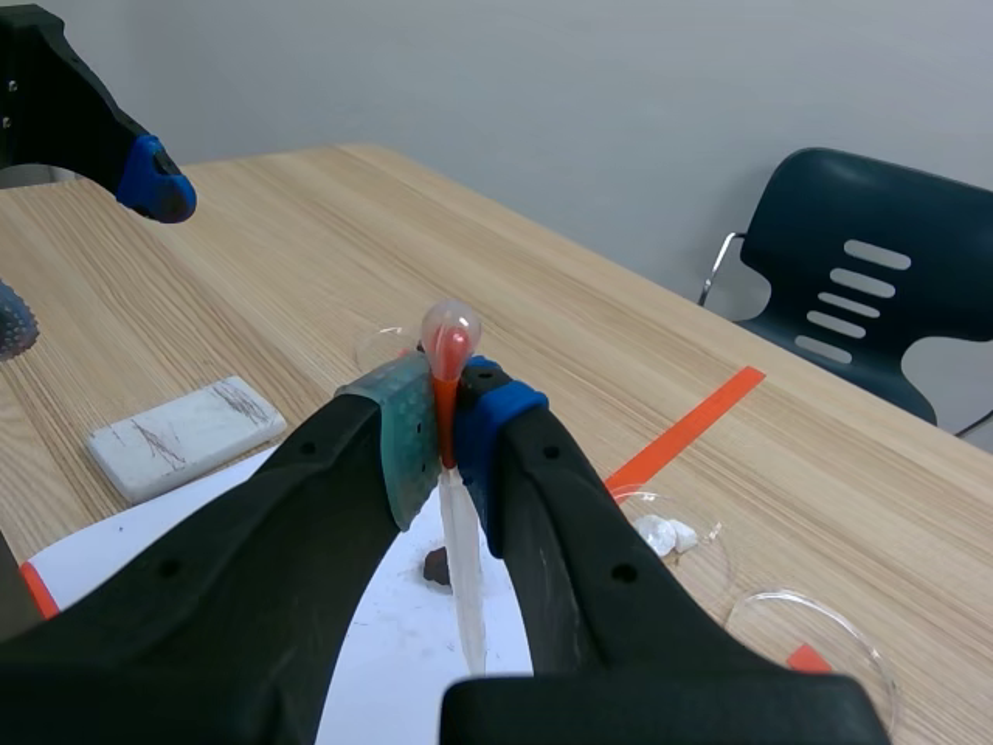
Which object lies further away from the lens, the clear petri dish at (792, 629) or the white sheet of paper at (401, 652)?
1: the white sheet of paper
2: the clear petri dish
2
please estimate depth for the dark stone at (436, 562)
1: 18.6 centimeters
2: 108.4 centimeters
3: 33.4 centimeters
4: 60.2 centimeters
3
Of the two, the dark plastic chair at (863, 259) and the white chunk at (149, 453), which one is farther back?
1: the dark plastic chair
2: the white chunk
1
